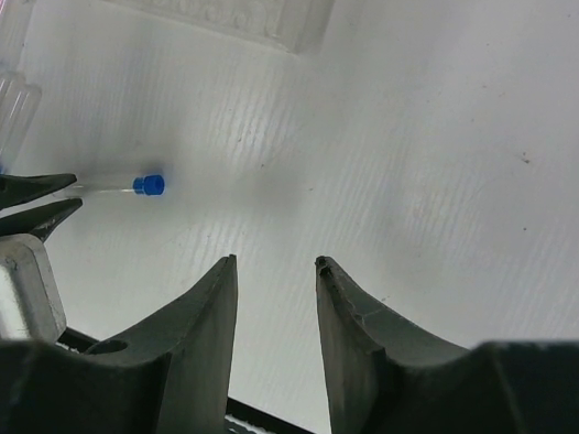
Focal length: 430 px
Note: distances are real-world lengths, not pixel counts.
distance between point 524,77 and point 375,47: 8 cm
distance from camera to point 375,47: 23 cm
sensor-to-point 22,248 distance: 13 cm
point 462,345 / point 8,153 distance: 33 cm
